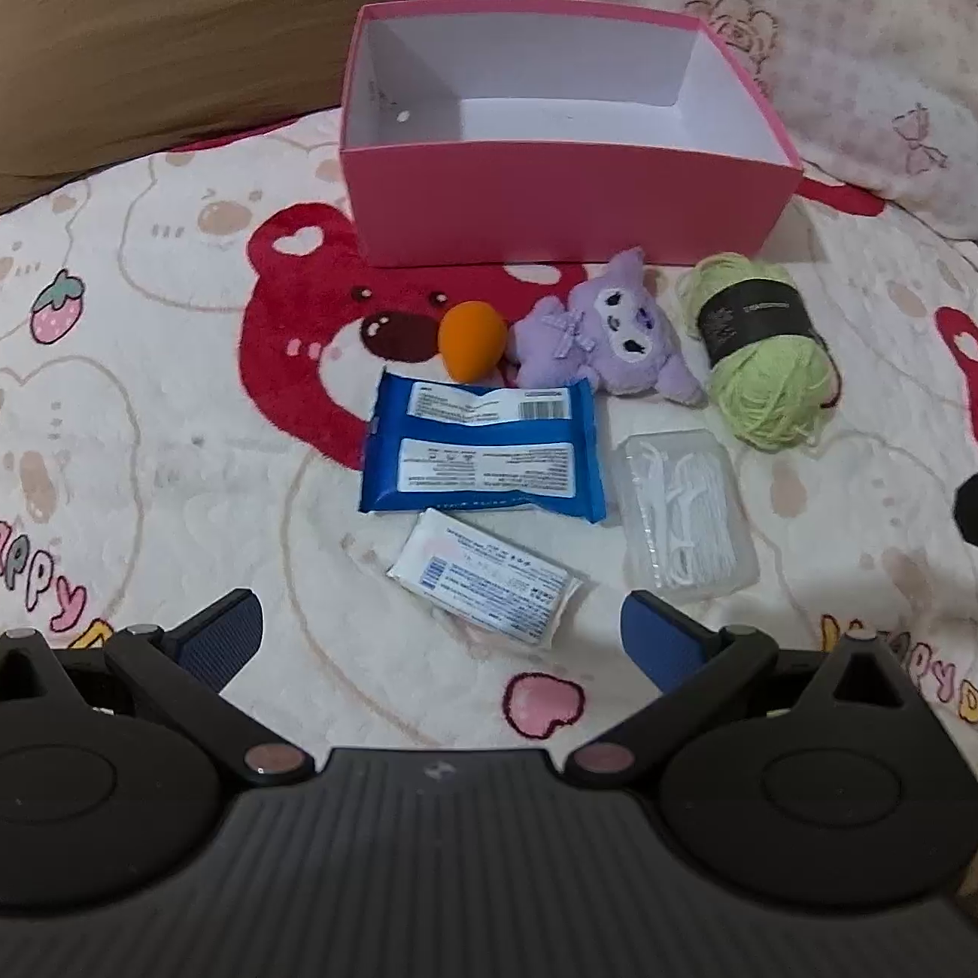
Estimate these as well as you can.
Supposing the image were spun a quarter turn twice, would the green yarn ball lie to the right or left of the orange sponge egg seen at (472, 337)?
=> left
If the green yarn ball were nudged slightly to the left from the camera's view, would the green yarn ball and the small white packet seen at (490, 583) end up closer together or further apart?
=> closer together
If the gripper ignored the item closer to the image's bottom edge, which of the green yarn ball or the small white packet seen at (490, 583) would it pick?
=> the green yarn ball
The brown pillow seen at (128, 82) would fall on which page of a book spread, right or left, if the image is printed mirrored?
=> right
